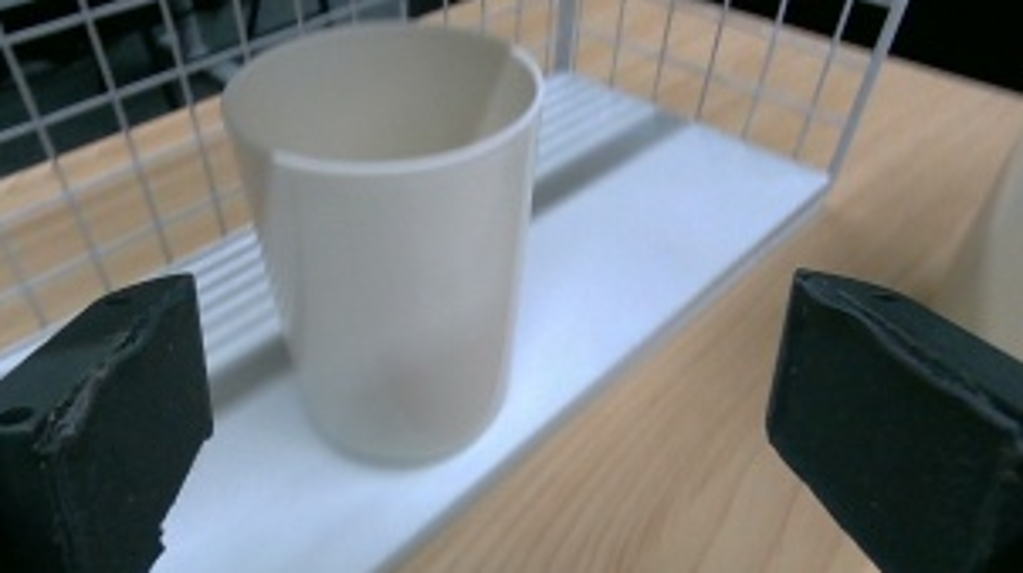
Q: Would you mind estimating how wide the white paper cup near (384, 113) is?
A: I'd put it at 6.1cm.
